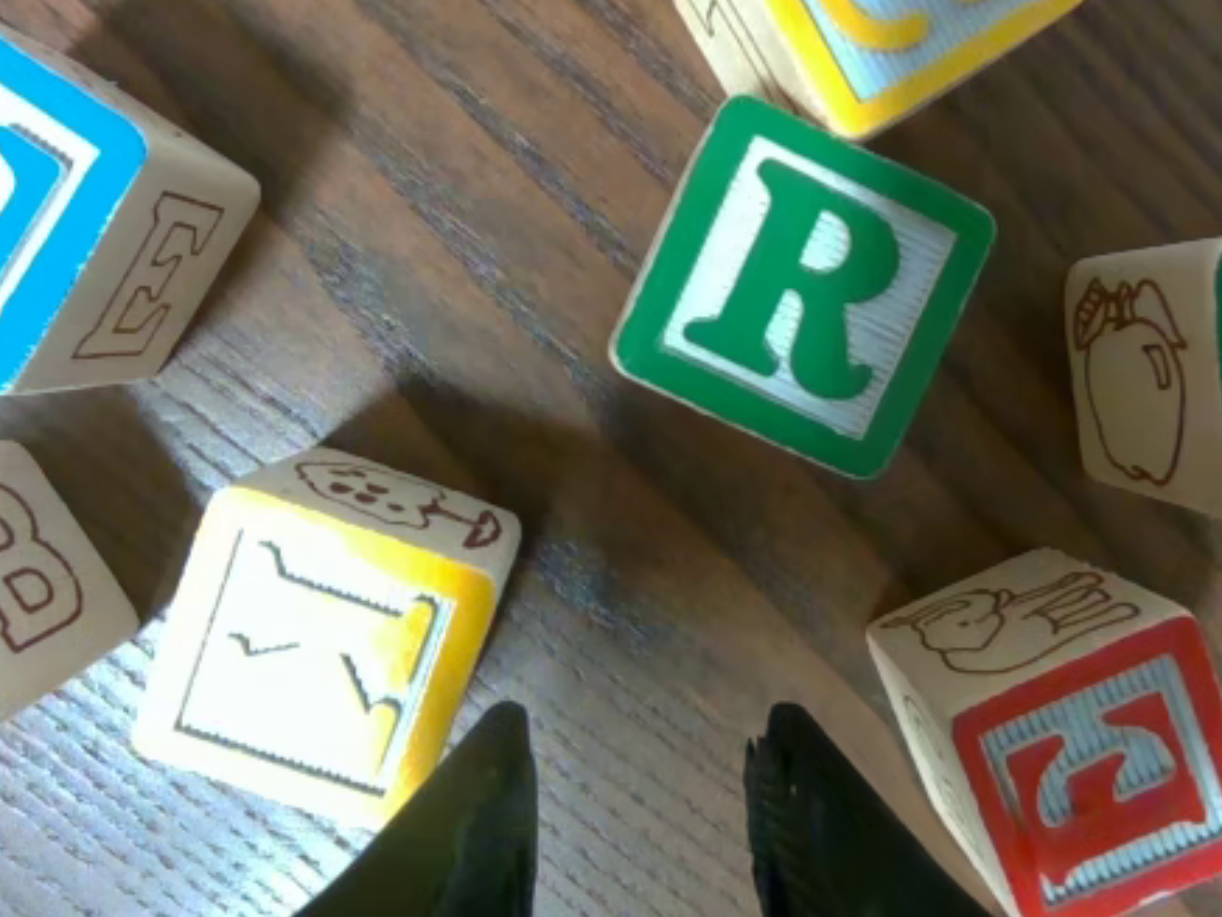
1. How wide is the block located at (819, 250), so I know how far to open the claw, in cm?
The block located at (819, 250) is roughly 3.0 centimeters across.
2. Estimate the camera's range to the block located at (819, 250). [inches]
Looking through the camera, the block located at (819, 250) is about 3.5 inches away.
